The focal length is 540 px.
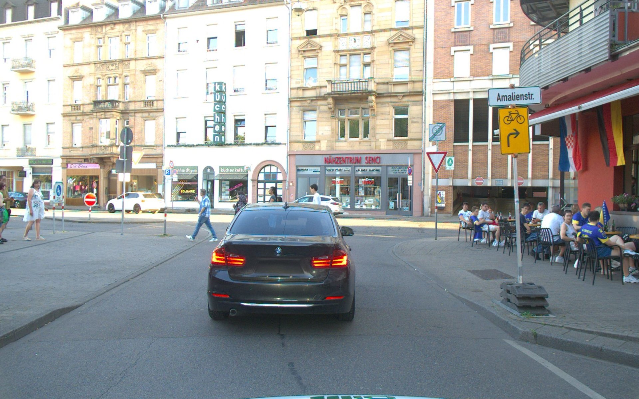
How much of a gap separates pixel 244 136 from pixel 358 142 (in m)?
13.9

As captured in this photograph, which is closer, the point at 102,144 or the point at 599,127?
the point at 599,127

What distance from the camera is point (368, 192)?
43.2 m

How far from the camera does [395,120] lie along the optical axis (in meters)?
45.5

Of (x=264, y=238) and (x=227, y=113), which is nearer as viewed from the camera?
(x=264, y=238)

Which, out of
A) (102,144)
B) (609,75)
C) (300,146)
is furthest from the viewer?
(102,144)

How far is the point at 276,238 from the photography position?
5905 millimetres

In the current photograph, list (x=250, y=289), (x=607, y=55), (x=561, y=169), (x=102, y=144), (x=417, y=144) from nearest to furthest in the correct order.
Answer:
(x=250, y=289), (x=607, y=55), (x=561, y=169), (x=417, y=144), (x=102, y=144)

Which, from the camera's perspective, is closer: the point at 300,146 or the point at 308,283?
the point at 308,283

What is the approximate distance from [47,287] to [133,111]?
41373 mm

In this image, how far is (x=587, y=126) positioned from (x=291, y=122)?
100 feet

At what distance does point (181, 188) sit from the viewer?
46804mm

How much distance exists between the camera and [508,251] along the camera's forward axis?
14561 mm

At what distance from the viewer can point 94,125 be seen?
47913mm

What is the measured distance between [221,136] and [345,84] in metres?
11.0

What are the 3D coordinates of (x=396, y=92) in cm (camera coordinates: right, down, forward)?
(527, -721, 3924)

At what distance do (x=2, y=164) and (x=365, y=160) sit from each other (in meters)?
37.6

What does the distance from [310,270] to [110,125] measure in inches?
1827

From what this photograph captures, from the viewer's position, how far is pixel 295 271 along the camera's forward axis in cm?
583

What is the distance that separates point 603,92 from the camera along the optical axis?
1171 centimetres

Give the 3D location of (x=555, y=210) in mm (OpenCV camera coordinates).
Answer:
(5316, 325, 12366)

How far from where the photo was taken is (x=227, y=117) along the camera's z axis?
146 feet

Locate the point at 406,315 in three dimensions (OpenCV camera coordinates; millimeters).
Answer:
(1084, 1507, 7147)
